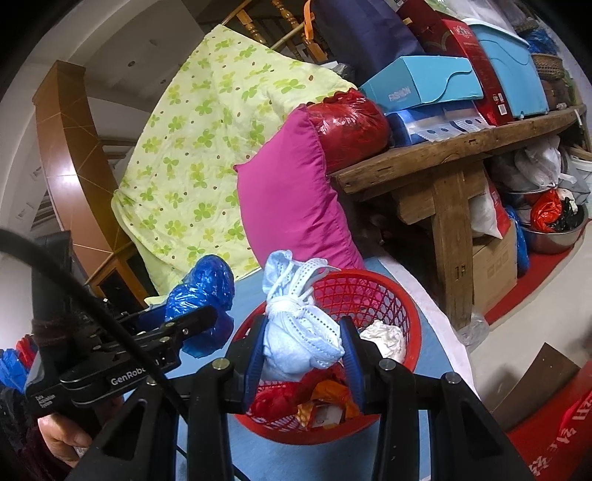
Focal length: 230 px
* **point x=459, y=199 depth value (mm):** 402
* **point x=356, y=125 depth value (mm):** 359
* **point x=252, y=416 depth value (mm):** 194
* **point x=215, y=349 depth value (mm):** 182
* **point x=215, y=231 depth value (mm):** 1115
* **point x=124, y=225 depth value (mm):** 1090
